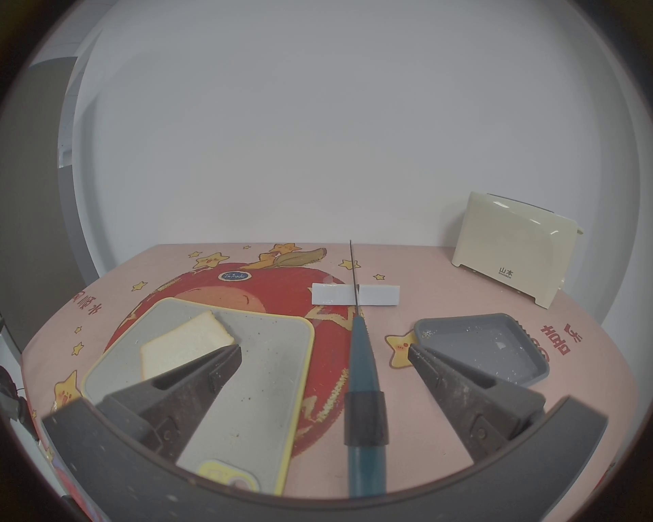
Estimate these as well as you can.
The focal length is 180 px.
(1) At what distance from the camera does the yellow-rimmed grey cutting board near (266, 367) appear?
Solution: 14.3 centimeters
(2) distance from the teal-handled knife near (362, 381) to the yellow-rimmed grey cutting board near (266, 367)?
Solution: 9.7 centimeters
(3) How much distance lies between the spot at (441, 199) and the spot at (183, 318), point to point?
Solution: 55.2 centimeters
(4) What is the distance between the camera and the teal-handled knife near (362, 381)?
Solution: 9.0 centimeters
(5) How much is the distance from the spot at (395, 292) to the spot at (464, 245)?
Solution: 21.0 centimeters
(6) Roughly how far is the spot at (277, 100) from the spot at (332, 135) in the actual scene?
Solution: 15.1 centimeters
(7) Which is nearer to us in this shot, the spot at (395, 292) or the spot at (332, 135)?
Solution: the spot at (395, 292)
